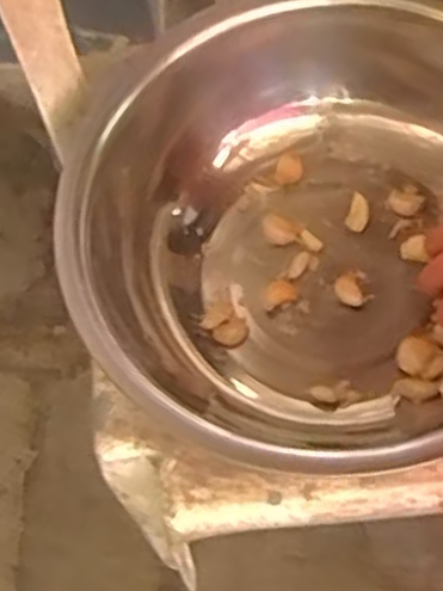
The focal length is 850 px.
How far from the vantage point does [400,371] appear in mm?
622

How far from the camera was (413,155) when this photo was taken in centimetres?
70.5

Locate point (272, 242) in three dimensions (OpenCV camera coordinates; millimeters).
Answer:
(42, -43, 687)

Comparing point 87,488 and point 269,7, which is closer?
point 269,7

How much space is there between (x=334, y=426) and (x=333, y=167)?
22.5 centimetres

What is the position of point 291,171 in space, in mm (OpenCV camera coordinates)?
(60, -105, 711)

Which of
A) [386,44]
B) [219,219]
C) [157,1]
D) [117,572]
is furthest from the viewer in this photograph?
[157,1]

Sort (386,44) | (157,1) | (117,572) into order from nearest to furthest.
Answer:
(386,44), (117,572), (157,1)

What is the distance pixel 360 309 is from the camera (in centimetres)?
66.0

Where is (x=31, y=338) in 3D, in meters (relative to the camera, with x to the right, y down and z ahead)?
(-0.251, 0.057, 1.130)

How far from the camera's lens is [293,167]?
0.711m

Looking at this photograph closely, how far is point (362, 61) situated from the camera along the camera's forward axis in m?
0.613

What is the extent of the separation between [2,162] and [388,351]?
84.1 cm

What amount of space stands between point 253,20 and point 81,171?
0.171 metres

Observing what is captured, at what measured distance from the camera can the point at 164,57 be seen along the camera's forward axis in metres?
0.642

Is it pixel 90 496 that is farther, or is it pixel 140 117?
pixel 90 496

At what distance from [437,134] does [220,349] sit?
23.0cm

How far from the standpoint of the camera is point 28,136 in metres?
1.328

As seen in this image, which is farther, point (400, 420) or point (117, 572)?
point (117, 572)

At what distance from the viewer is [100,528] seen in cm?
98.1

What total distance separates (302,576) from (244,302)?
45.1 centimetres

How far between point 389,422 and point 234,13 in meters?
0.325

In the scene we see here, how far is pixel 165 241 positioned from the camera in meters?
0.639
